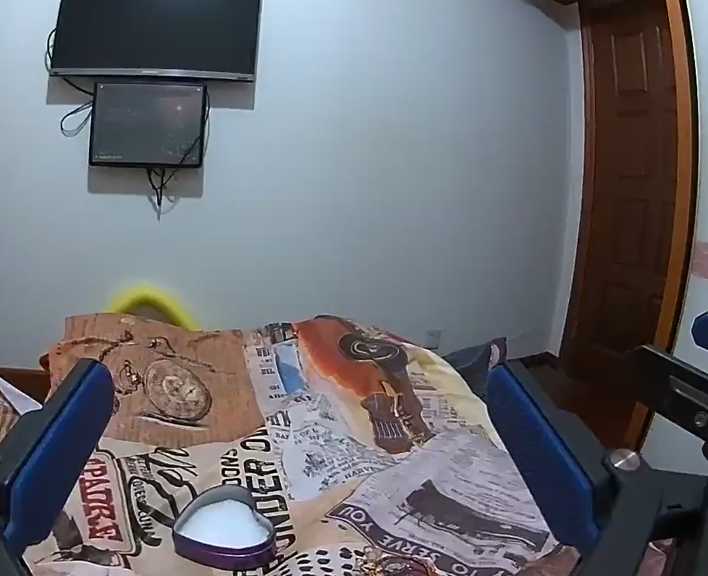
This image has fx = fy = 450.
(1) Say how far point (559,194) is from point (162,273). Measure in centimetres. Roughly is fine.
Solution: ~196cm
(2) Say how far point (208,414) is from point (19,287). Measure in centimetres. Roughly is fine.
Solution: ~111cm
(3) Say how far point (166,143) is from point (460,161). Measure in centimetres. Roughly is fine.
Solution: ~122cm
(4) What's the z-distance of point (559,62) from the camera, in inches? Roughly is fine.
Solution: ~79in
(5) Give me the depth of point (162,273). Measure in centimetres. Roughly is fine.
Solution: ~149cm
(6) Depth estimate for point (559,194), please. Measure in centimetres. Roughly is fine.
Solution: ~217cm
